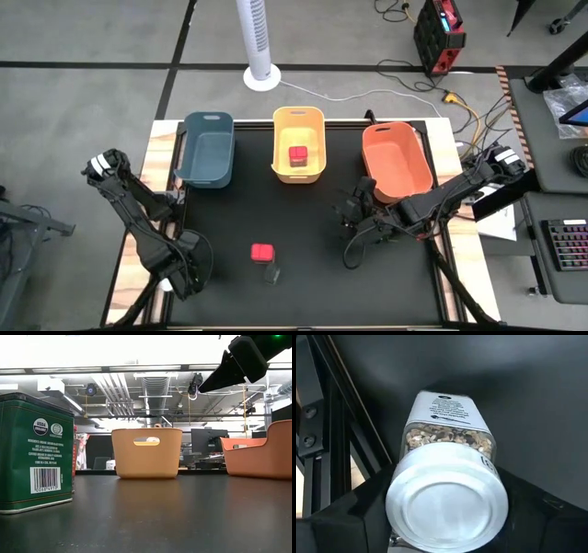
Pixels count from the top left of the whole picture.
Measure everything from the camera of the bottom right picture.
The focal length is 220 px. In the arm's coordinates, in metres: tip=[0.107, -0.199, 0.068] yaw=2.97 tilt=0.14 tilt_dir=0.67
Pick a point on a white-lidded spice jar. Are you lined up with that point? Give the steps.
White-lidded spice jar: pixel (447, 479)
Where the gripper would land: (441, 473)
Gap right in the image ≈ 0.003 m
Gap up in the image ≈ 0.019 m (measured in the arm's xy plane; from this camera angle, the point appears below the landing spot)
Image right, in the arm's axes = (cos(yaw), sin(yaw)) = (cos(2.97), sin(2.97)) = (-0.985, 0.171)
Image up, in the arm's axes = (-sin(yaw), cos(yaw)) = (-0.171, -0.985)
Move = gap right × image right + gap up × image up = 0.003 × (-0.985, 0.171) + 0.019 × (-0.171, -0.985) = (-0.006, -0.018) m
Target = tip + move = (0.107, -0.199) + (-0.006, -0.018) = (0.101, -0.217) m
Length of the move = √((-0.006)² + (-0.018)²) = 0.019 m
Lined up (within 0.02 m)? 0.019 < 0.02, so yes
